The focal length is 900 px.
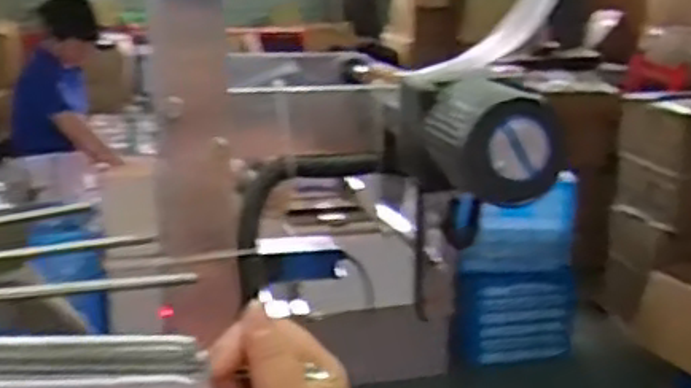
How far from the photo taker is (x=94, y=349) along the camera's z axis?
0.441 meters

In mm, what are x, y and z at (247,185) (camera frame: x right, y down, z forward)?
(-70, -6, 651)

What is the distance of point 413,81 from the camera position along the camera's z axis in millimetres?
588

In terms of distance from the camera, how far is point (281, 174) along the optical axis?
65.5 centimetres

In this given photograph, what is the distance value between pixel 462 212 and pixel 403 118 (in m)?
0.083

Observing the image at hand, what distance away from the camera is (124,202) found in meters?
1.508

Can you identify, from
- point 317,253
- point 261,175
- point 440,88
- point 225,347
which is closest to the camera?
point 225,347

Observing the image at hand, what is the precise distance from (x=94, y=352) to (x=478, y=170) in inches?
9.03

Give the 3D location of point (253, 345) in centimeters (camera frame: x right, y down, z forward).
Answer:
(-4.2, 7.1, 42.2)

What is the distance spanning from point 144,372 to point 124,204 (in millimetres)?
1104

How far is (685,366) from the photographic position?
2724 mm

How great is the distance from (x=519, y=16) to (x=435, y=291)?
0.294 metres

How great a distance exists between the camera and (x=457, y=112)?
1.754 ft

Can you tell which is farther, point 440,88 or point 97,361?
point 440,88

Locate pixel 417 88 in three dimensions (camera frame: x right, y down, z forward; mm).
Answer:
(47, -68, 582)

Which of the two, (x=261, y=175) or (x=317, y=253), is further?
(x=317, y=253)

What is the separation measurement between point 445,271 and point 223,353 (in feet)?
0.984

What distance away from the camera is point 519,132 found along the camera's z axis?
1.691 ft

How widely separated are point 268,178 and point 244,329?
0.237m

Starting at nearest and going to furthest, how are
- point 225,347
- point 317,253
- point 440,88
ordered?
1. point 225,347
2. point 440,88
3. point 317,253

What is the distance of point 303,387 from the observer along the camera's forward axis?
0.413m

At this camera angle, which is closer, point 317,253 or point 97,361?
point 97,361

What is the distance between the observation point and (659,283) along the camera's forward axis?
263.6 cm
